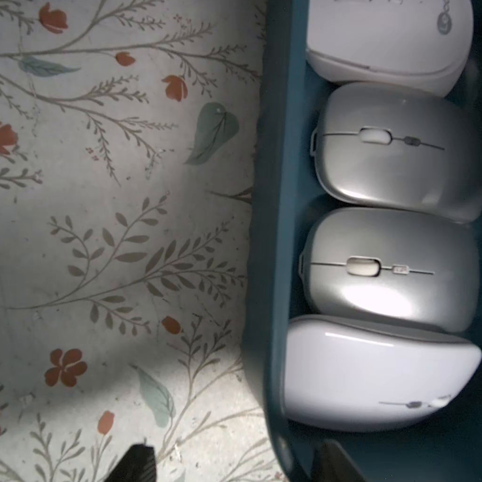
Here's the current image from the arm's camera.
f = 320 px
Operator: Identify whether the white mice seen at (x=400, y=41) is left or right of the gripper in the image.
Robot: right
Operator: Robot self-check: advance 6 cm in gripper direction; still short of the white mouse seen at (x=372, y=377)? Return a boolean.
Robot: false
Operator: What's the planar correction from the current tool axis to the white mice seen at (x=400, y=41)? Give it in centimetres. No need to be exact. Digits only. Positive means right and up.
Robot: (8, 12)
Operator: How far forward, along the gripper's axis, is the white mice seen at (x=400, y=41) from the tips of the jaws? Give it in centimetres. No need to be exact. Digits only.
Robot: 12
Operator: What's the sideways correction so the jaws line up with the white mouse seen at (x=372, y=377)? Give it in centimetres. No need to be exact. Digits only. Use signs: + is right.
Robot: 6
